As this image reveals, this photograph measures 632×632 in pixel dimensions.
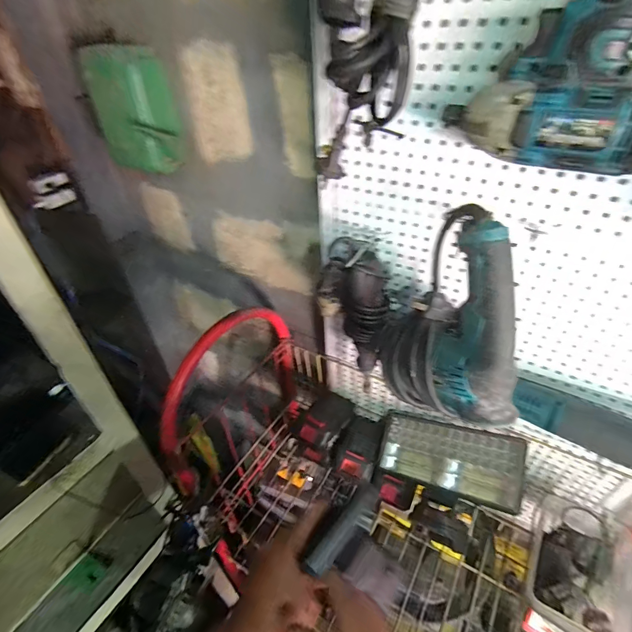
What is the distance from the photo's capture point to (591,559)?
48.2 centimetres

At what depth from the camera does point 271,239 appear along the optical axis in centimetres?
62.9

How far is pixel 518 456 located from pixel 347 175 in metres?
0.46

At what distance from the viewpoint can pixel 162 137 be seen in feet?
1.78

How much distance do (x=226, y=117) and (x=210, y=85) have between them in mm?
44

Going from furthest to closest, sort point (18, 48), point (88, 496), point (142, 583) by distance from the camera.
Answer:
point (142, 583), point (88, 496), point (18, 48)

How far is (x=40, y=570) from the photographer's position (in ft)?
1.71

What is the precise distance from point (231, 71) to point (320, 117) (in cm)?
17.8

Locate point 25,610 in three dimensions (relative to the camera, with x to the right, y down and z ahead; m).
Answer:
(-0.396, 0.401, 0.493)

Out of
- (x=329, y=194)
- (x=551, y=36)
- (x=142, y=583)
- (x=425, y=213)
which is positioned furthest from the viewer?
(x=142, y=583)

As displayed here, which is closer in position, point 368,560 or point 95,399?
point 368,560

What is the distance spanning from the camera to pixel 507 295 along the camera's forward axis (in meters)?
0.31

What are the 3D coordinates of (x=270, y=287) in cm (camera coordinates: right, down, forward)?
(-8.9, -5.6, 70.2)

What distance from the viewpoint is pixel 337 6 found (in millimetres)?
294

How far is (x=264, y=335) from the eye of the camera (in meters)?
0.81

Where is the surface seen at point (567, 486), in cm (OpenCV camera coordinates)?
(39.5, 26.8, 56.8)

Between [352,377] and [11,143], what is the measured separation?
2.590ft

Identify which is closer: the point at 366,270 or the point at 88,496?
the point at 366,270

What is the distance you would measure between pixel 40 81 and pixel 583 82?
72.8 cm

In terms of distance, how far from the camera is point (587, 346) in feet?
1.38

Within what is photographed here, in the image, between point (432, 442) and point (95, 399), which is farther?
point (432, 442)

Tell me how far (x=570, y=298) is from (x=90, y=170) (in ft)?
2.62

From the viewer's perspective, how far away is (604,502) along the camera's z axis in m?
0.53
